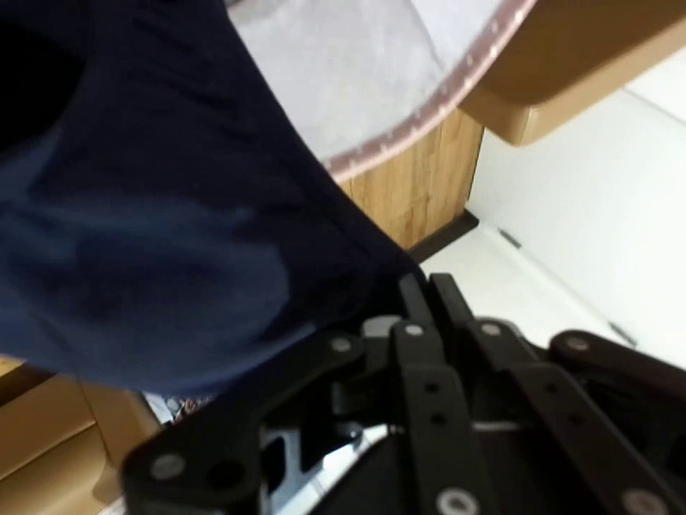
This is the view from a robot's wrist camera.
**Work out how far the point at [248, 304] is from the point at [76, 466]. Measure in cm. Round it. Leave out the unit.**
145

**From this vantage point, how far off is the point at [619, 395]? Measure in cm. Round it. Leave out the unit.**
11

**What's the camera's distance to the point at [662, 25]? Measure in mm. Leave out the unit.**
1108

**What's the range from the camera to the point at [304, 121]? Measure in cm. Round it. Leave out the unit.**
38

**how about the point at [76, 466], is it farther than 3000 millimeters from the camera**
no

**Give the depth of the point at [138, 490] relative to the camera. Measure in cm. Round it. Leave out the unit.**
8

